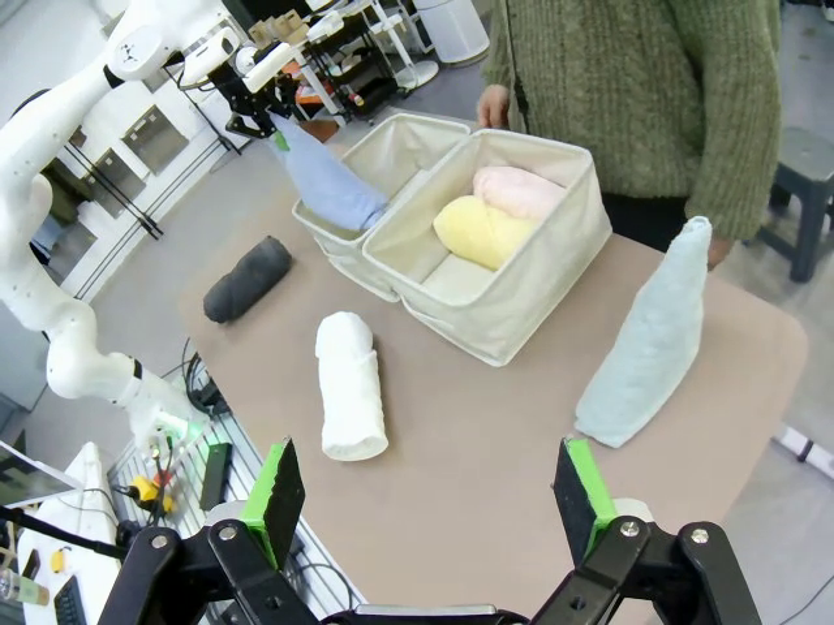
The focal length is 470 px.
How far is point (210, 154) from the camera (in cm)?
398.6
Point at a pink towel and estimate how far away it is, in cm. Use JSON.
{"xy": [523, 194], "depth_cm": 65.9}
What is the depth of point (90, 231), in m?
3.630
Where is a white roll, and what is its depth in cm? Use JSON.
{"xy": [348, 367], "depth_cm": 62.8}
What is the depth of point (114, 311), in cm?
339.1
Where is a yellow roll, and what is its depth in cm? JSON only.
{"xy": [478, 233], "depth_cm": 67.0}
